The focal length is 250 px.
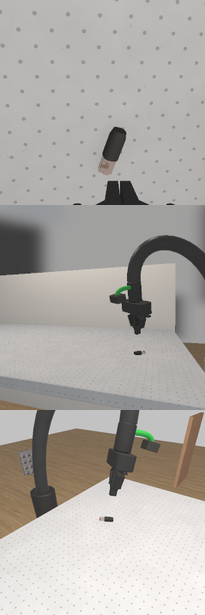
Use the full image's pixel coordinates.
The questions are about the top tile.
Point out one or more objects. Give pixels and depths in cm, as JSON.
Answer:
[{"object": "plug", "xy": [112, 150], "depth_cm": 21.2}]

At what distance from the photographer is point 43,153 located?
0.219 metres

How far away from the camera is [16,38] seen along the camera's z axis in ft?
0.589

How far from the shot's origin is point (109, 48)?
19.2 centimetres

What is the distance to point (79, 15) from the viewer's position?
180 mm

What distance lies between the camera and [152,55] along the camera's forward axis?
200mm

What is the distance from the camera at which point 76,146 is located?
8.69 inches

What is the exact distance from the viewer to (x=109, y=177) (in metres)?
0.239
